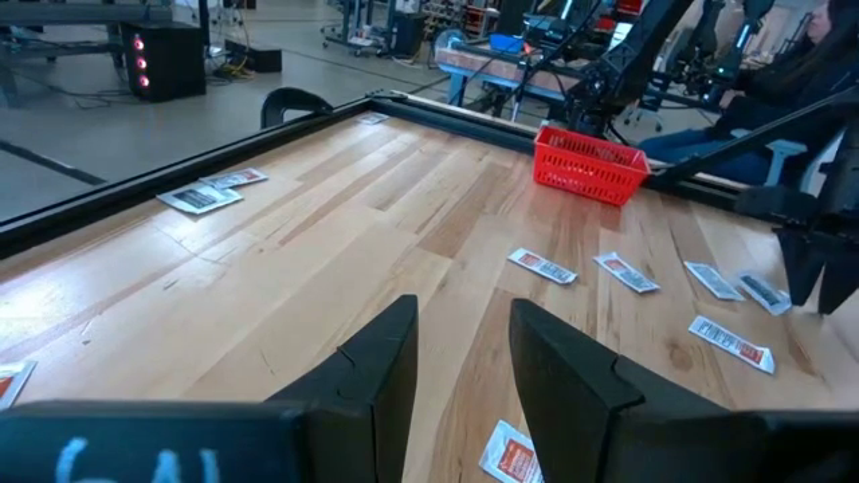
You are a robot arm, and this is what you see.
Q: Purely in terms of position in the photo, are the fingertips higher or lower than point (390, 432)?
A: higher
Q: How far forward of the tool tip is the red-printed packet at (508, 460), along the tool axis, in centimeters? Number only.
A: 8.8
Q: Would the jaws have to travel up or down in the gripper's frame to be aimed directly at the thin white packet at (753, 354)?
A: down
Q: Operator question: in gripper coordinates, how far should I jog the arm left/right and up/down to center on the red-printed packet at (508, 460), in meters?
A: right by 0.031, down by 0.138
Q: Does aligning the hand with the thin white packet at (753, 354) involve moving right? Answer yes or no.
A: yes
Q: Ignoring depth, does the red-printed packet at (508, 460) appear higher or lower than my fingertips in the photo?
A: lower
